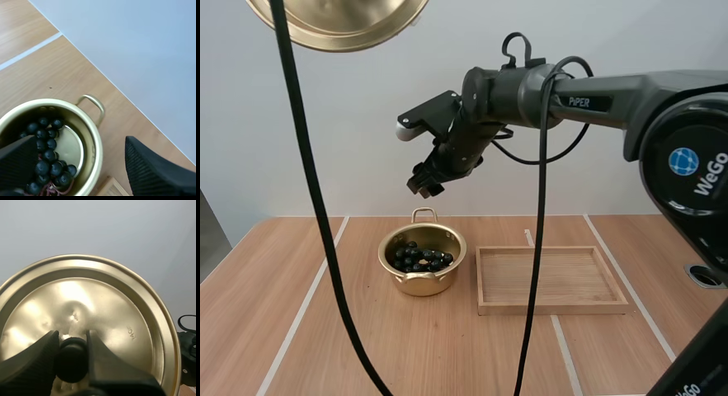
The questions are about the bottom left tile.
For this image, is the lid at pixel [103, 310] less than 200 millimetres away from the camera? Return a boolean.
True
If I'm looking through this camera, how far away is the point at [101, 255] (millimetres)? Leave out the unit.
481
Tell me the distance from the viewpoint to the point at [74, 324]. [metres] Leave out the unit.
0.14
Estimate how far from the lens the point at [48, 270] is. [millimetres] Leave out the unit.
139
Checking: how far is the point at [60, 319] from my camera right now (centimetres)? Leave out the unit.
14
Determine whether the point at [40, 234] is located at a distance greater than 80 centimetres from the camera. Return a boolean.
False
